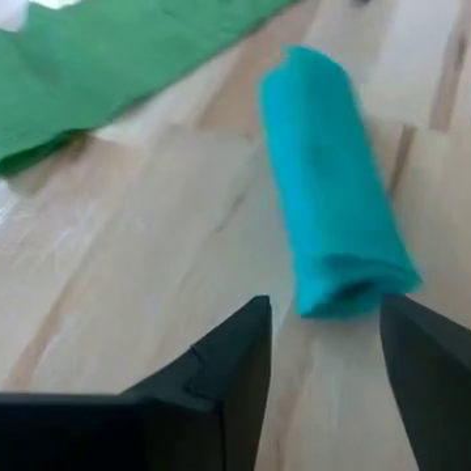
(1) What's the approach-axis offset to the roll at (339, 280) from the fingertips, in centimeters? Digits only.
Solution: 2.7
